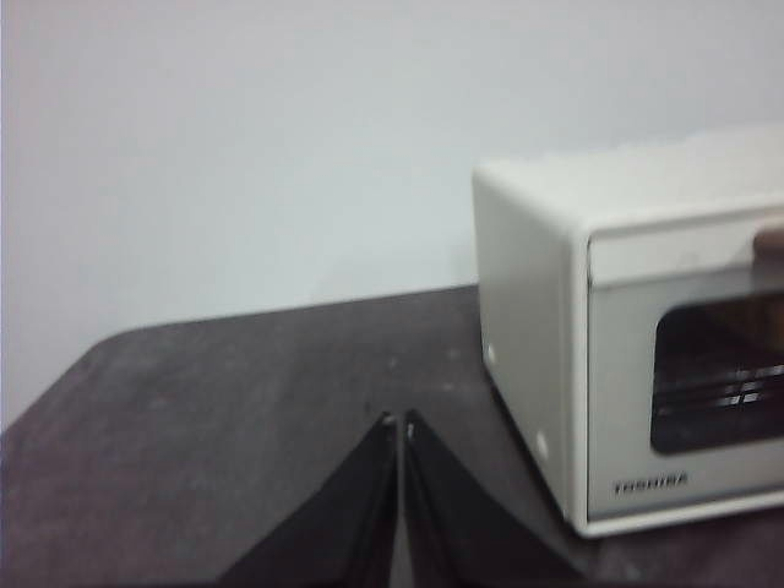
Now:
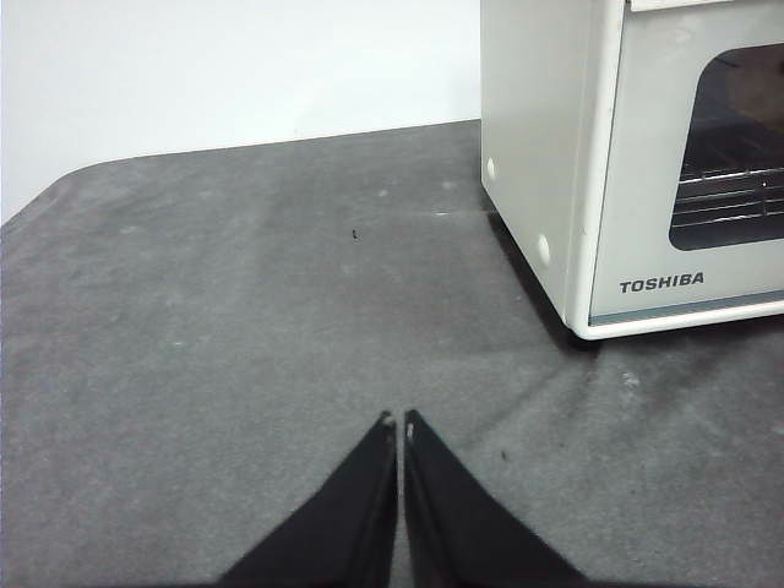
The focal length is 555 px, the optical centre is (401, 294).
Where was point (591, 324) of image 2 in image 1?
[590, 521]
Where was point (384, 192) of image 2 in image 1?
[394, 362]
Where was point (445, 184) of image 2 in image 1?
[450, 353]
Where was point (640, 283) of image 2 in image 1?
[630, 485]
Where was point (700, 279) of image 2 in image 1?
[684, 481]
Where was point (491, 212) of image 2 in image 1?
[494, 387]
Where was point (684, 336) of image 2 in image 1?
[679, 526]
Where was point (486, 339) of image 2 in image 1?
hidden
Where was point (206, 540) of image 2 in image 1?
out of view
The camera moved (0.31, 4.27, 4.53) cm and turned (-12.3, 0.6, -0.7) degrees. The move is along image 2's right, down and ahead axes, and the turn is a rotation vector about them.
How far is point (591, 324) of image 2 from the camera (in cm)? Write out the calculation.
Same point in image 1: (590, 521)
Lens distortion: small
Corrected for the turn = (590, 521) rotated by (12.3, -0.6, 0.7) degrees = (570, 393)
Disparity in y = 393 − 324 = 69 px
Pixels from centre = 393 − 294 = 99 px
Depth = (focal length × move down − pixels from centre × move ahead) ÷ disparity = (555 × 4.27 − 99 × 4.53) ÷ 69 = (2369.85 − 448.47) ÷ 69 = 1921.38 ÷ 69 = 27.8 cm
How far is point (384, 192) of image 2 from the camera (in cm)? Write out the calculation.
Same point in image 1: (394, 362)
Lens distortion: small
Corrected for the turn = (394, 362) rotated by (12.3, -0.6, 0.7) degrees = (388, 242)
Disparity in y = 242 − 192 = 50 px
Pixels from centre = 242 − 294 = -52 px
Depth = (focal length × move down − pixels from centre × move ahead) ÷ disparity = (555 × 4.27 − (-52) × 4.53) ÷ 50 = (2369.85 − (-235.56)) ÷ 50 = 2605.41 ÷ 50 = 52.1 cm
